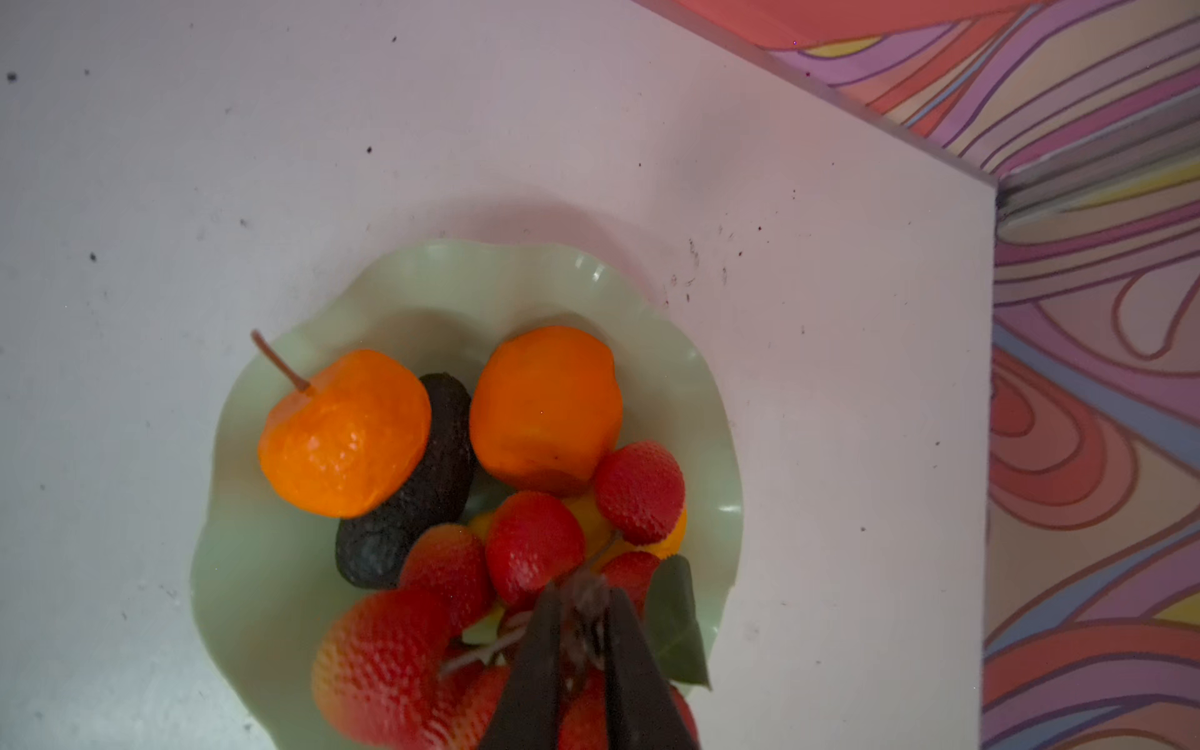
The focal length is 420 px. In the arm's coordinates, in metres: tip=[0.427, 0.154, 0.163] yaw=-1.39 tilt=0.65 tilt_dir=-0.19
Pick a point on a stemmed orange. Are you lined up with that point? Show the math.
Stemmed orange: at (344, 435)
Spot straight below the gripper: (572, 613)
Offset right in the image: about -0.062 m
Offset up in the image: about 0.038 m
Image right, in the arm's axes = (cos(yaw), sin(yaw)) = (cos(-1.39), sin(-1.39)) = (0.180, -0.984)
Image up, in the arm's axes = (-sin(yaw), cos(yaw)) = (0.984, 0.180)
Move = offset right * image right + offset up * image up = -0.062 * (0.180, -0.984) + 0.038 * (0.984, 0.180) = (0.026, 0.068) m
Goal = tip + move = (0.427, 0.154) + (0.026, 0.068) = (0.453, 0.222) m
Distance to move = sqrt(0.026^2 + 0.068^2) = 0.073 m
Lined up (within 0.02 m)? 0.073 >= 0.02, so no
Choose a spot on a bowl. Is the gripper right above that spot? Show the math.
Bowl: at (260, 585)
Spot straight below the gripper: (572, 613)
Offset right in the image: about -0.096 m
Offset up in the image: about -0.016 m (as if seen from straight overhead; perspective puts the point's pixel above the landing spot)
Image right, in the arm's axes = (cos(yaw), sin(yaw)) = (cos(-1.39), sin(-1.39)) = (0.180, -0.984)
Image up, in the arm's axes = (-sin(yaw), cos(yaw)) = (0.984, 0.180)
Move = offset right * image right + offset up * image up = -0.096 * (0.180, -0.984) + (-0.016) * (0.984, 0.180) = (-0.033, 0.092) m
Goal = tip + move = (0.427, 0.154) + (-0.033, 0.092) = (0.394, 0.246) m
Distance to move = sqrt((-0.033)^2 + 0.092^2) = 0.098 m
Lined up (within 0.02 m)? 0.098 >= 0.02, so no
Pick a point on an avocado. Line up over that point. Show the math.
Avocado: at (416, 513)
Spot straight below the gripper: (572, 613)
Offset right in the image: about -0.041 m
Offset up in the image: about 0.006 m
Image right, in the arm's axes = (cos(yaw), sin(yaw)) = (cos(-1.39), sin(-1.39)) = (0.180, -0.984)
Image up, in the arm's axes = (-sin(yaw), cos(yaw)) = (0.984, 0.180)
Move = offset right * image right + offset up * image up = -0.041 * (0.180, -0.984) + 0.006 * (0.984, 0.180) = (-0.001, 0.041) m
Goal = tip + move = (0.427, 0.154) + (-0.001, 0.041) = (0.426, 0.195) m
Distance to move = sqrt((-0.001)^2 + 0.041^2) = 0.041 m
Lined up before the move (within 0.02 m)? 0.041 >= 0.02, so no
